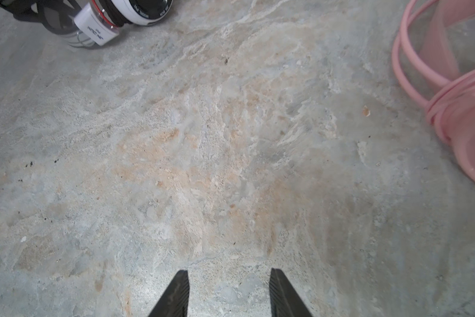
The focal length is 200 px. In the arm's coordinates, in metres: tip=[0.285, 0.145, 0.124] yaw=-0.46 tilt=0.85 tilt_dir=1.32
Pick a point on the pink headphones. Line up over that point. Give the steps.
Pink headphones: at (462, 107)
Spot straight below the gripper: (252, 263)
Gap right in the picture ≈ 0.164 m
Gap up in the picture ≈ 0.102 m
Picture right, in the arm's axes = (cos(yaw), sin(yaw)) = (cos(-0.46), sin(-0.46)) = (0.896, -0.444)
Picture up, in the arm's axes = (-sin(yaw), cos(yaw)) = (0.444, 0.896)
Move = gap right × picture right + gap up × picture up = 0.164 × (0.896, -0.444) + 0.102 × (0.444, 0.896) = (0.192, 0.019) m
Goal = tip + move = (0.285, 0.145) + (0.192, 0.019) = (0.477, 0.164) m
Length of the move = √(0.192² + 0.019²) = 0.193 m
Already lined up (within 0.02 m)? 0.193 ≥ 0.02, so no
